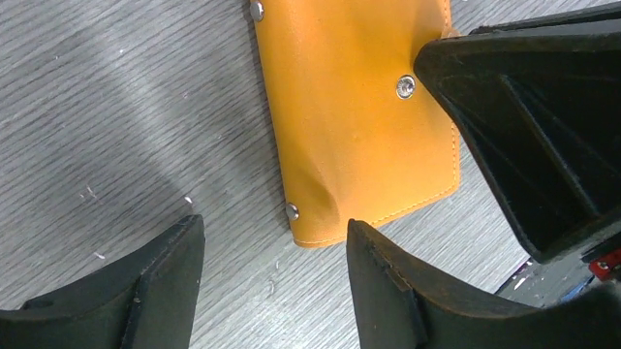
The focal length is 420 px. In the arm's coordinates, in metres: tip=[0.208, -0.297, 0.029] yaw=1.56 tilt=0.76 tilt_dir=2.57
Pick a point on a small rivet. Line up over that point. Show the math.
Small rivet: pixel (405, 87)
Where the gripper would land: (253, 213)
Error right in the image ≈ 0.053 m
Error up in the image ≈ 0.048 m
Image right, in the arm's axes = (cos(yaw), sin(yaw)) = (cos(1.56), sin(1.56)) = (0.011, 1.000)
Image up, in the arm's axes = (-sin(yaw), cos(yaw)) = (-1.000, 0.011)
Move = error right × image right + error up × image up = 0.053 × (0.011, 1.000) + 0.048 × (-1.000, 0.011) = (-0.047, 0.054) m
Target = tip + move = (0.208, -0.297) + (-0.047, 0.054) = (0.161, -0.243) m
Distance to move = √((-0.047)² + 0.054²) = 0.072 m
Already lined up (within 0.02 m)? 0.072 ≥ 0.02, so no
